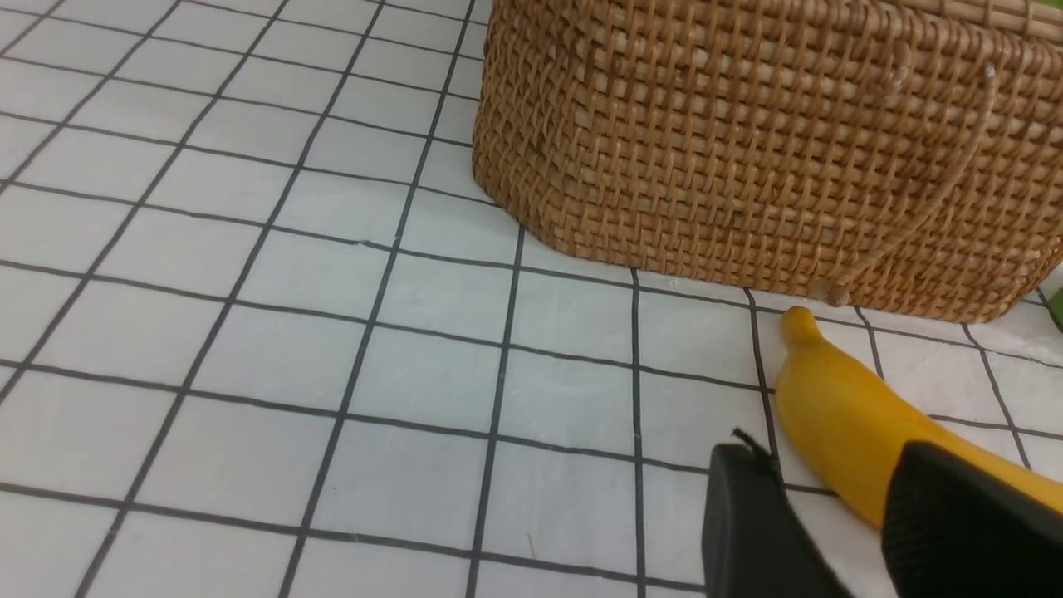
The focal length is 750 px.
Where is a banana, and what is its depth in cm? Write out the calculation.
Location: (839, 423)
Edge pixels: (855, 513), (923, 414)
Apparent size = sqrt((923 - 855)**2 + (513 - 414)**2) = 120 px
Physical size ~ 3.7 cm
Distance = focal length * physical size / apparent size = 750 * 3.7 / 120 = 23.1 cm
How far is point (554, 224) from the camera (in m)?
0.293
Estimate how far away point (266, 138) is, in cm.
32.0
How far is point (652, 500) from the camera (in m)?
0.231
